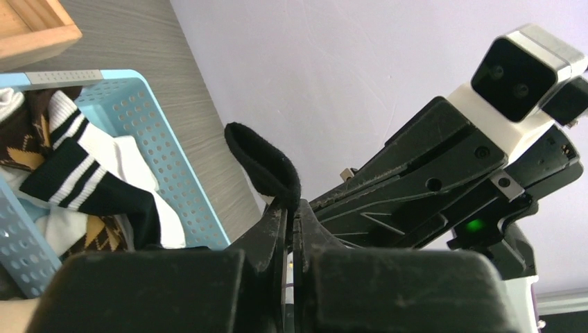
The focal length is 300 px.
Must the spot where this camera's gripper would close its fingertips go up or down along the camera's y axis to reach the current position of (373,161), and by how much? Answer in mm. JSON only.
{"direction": "up", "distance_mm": 22}

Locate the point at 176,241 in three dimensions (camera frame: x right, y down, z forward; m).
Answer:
(-0.168, 0.105, 0.428)

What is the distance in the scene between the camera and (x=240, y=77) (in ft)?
2.264

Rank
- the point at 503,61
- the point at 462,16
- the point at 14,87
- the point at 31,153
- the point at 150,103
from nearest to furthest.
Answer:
1. the point at 503,61
2. the point at 14,87
3. the point at 31,153
4. the point at 150,103
5. the point at 462,16

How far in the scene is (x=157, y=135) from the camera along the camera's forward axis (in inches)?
16.26

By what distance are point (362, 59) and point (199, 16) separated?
0.379 metres

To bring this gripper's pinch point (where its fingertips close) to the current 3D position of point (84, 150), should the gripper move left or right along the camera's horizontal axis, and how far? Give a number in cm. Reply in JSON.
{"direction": "left", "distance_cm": 22.7}

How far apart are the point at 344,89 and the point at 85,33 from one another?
0.465 meters

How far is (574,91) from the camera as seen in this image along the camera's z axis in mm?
151

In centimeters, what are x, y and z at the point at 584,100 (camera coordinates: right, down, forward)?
(14.7, -3.4, 15.0)

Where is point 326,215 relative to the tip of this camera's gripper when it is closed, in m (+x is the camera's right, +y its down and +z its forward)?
(0.021, 0.009, 0.019)

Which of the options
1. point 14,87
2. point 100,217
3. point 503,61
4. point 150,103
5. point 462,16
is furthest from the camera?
point 462,16

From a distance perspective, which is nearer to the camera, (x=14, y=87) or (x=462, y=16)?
(x=14, y=87)

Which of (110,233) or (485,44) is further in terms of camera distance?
(485,44)

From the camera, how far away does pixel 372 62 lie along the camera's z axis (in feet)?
2.028

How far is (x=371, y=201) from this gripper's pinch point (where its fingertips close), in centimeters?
5.0

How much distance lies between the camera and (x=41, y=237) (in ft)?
0.767

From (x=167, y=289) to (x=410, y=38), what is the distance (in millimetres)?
667

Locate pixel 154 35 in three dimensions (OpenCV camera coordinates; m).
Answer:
(-0.269, -0.258, 0.577)

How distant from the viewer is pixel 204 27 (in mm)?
679

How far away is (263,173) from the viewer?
139 millimetres

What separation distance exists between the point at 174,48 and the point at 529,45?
0.625m

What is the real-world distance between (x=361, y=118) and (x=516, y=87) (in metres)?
0.496

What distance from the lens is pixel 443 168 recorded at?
0.553 ft

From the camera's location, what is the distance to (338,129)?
2.201 feet

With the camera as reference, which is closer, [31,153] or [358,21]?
[31,153]

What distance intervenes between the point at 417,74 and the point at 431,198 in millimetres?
509
